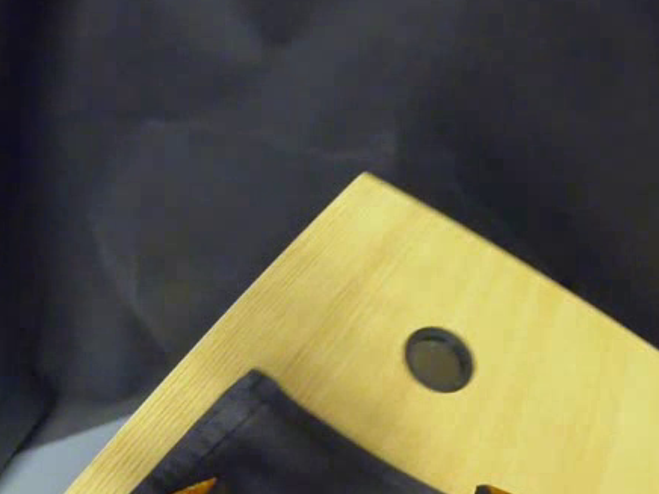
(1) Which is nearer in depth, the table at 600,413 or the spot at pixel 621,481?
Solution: The spot at pixel 621,481, by the look of it.
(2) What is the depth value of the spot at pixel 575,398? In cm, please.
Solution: Looks like 33.7 centimeters.
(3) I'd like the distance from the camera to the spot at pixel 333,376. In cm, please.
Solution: Looks like 31.2 centimeters.
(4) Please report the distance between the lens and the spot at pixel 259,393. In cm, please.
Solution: 28.6 centimeters, roughly.
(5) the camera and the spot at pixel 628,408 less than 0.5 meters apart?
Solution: yes
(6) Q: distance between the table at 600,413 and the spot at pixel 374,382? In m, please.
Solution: About 0.199 meters, straight-line.
